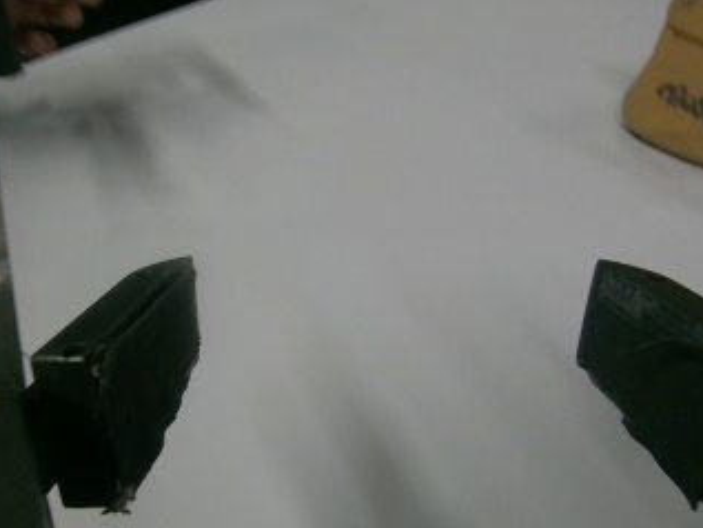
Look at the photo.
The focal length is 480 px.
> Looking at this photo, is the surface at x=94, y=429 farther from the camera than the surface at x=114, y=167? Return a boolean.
false
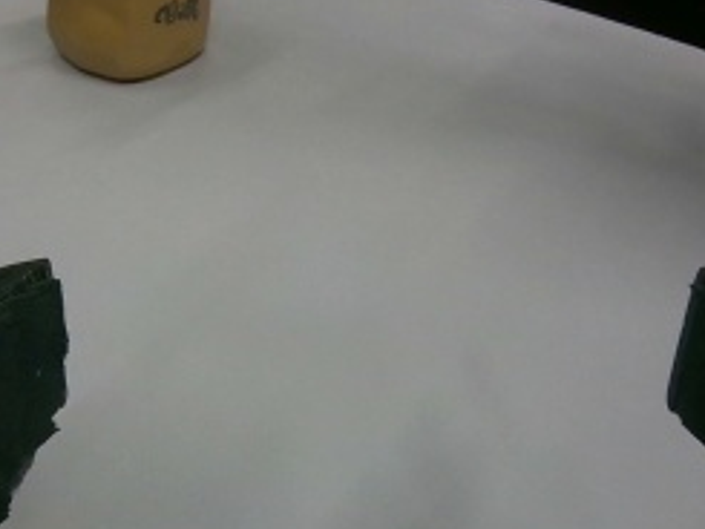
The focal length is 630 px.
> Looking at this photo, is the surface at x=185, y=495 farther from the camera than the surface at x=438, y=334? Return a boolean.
false
